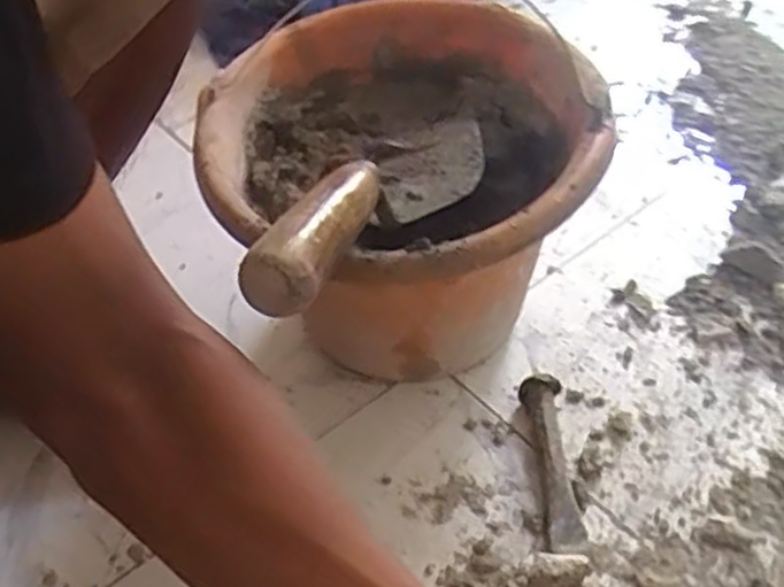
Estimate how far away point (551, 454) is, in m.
0.49
